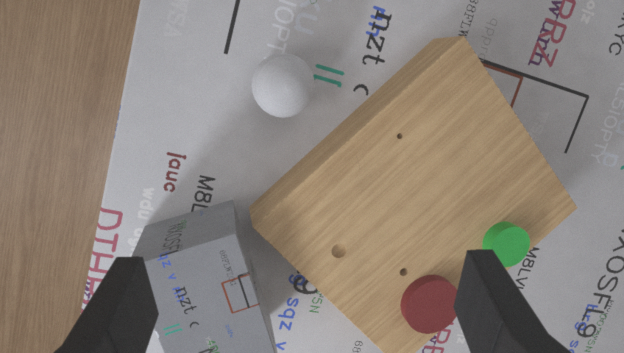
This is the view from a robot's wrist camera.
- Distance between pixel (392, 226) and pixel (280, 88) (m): 0.127
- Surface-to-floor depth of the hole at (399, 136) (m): 0.006
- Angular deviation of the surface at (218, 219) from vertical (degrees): 0
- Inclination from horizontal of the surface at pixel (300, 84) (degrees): 24
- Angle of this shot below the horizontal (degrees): 71
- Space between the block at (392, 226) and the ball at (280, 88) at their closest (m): 0.032
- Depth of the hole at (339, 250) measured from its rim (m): 0.004
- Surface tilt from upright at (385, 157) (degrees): 90
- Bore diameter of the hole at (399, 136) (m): 0.004
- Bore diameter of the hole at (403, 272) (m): 0.007
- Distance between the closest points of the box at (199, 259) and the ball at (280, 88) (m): 0.072
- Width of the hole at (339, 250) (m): 0.011
